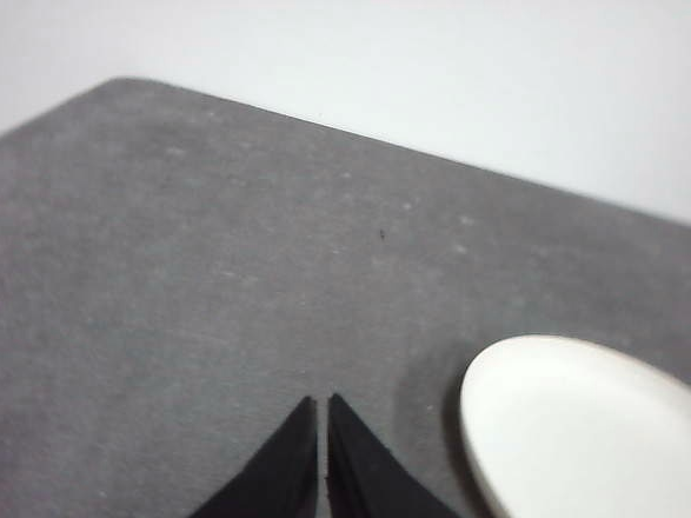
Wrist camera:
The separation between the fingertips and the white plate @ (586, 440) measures 10.0in.
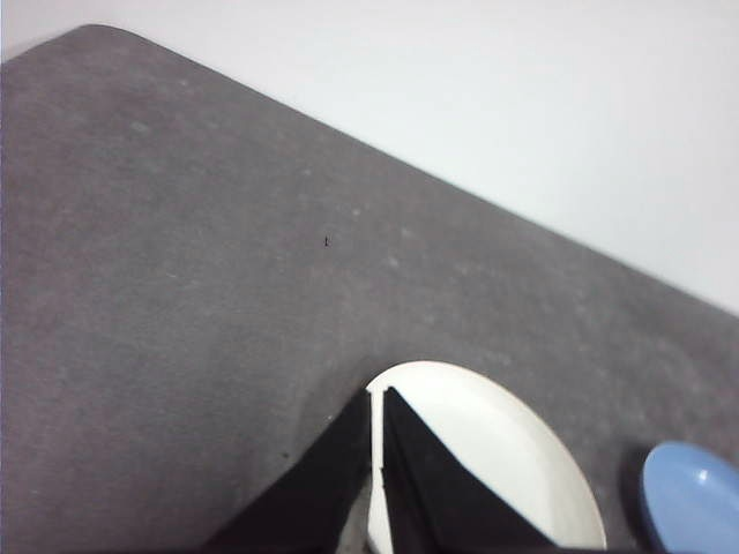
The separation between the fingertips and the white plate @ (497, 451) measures 12.9in.
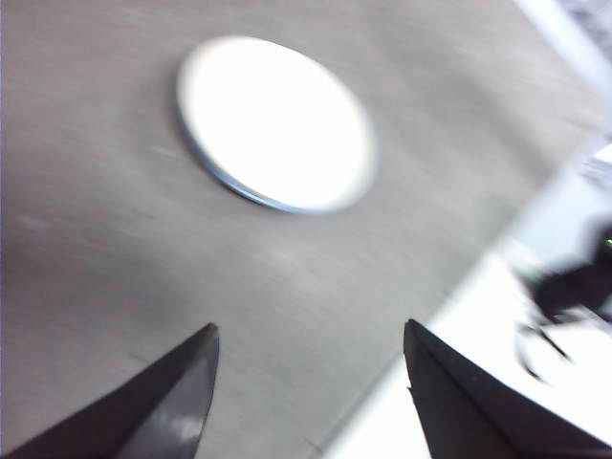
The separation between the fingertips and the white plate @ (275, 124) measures 15.2in.
